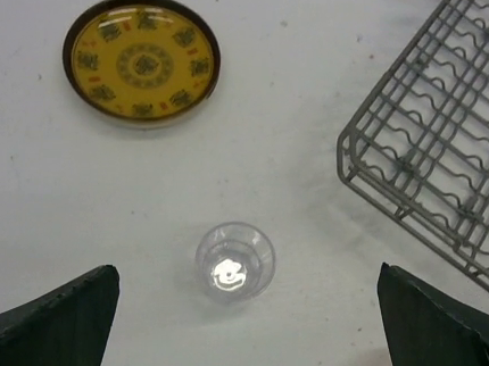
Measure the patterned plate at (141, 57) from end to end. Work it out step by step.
Actual span ~ 15.0 cm
Opposite edges: (72, 24), (210, 92)
Apparent span = sqrt((210 - 72)**2 + (92 - 24)**2) = 154 px
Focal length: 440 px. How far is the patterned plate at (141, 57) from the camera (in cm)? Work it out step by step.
Depth = focal length * actual span / apparent span = 440 * 15.0 / 154 = 42.9 cm
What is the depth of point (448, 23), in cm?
54.4
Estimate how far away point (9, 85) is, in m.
0.431
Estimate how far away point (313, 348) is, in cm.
40.7
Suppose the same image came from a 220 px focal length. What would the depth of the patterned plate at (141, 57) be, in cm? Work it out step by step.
Depth = focal length * actual span / apparent span = 220 * 15.0 / 154 = 21.4 cm
